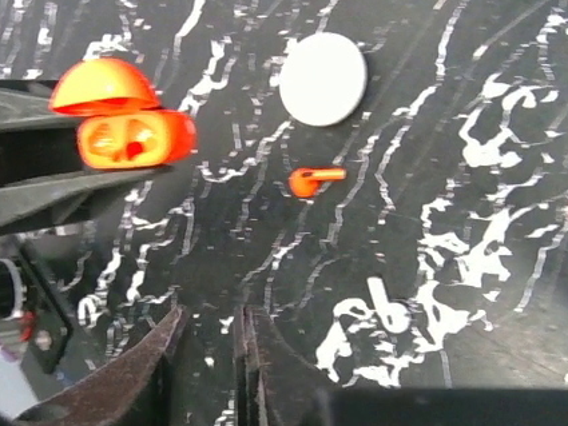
(1) Need depth of the surface at x=547, y=214 from the camera. Report lengths in millimetres. Reply in plain English.
Solution: Maybe 243mm.
(2) How far does the surface at x=473, y=28 sit from the surface at x=547, y=214? Report lengths in millimetres. Reply in plain English.
Solution: 95mm
(3) How far into the scene is the surface at x=425, y=295, counting from the camera? Report lengths in millimetres. Reply in plain English.
Solution: It's roughly 275mm from the lens.
(4) From the camera's point of view, how much farther is the surface at x=310, y=102 than the surface at x=511, y=191? Report lengths in millimetres. Reply in plain English.
Solution: Just about 50mm.
(5) What's the distance to the surface at x=475, y=170 from the camera position? Report lengths in millimetres. Reply in plain English.
Solution: Maybe 262mm.
(6) which is nearer, the surface at x=473, y=28 or the surface at x=128, y=321
Reply in plain English.
Solution: The surface at x=473, y=28 sits closer.
(7) Compute the norm of the vector from the surface at x=475, y=170 to the surface at x=511, y=191. Report lengths in millimetres. Reply in plain English.
Solution: Just about 20mm.
(8) In the actual world, the surface at x=128, y=321 is how far from the surface at x=310, y=102? Report lengths in millimetres. Reply in plain English.
Solution: 242mm
